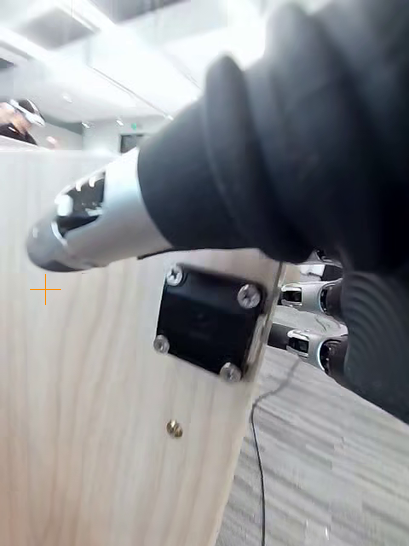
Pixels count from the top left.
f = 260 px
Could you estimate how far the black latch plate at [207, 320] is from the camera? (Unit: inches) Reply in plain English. The camera is 5.2 inches from the black latch plate at [207, 320].
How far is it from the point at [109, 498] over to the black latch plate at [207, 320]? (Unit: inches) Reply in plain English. It comes to 6.6 inches.
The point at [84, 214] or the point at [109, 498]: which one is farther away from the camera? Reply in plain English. I think the point at [109, 498].
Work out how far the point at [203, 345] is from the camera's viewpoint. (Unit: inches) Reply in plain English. About 5.3 inches.
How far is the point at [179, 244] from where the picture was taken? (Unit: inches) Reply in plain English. About 2.9 inches from the camera.
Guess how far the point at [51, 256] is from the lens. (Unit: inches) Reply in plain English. That's 3.6 inches.
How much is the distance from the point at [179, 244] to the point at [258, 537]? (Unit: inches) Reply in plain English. 37.5 inches or so.
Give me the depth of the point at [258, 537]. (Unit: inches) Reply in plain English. The camera is 26.1 inches from the point at [258, 537].
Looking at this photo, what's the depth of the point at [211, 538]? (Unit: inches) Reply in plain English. Close to 6.0 inches.
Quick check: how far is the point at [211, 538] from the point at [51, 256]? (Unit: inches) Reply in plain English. Around 7.4 inches, point to point.
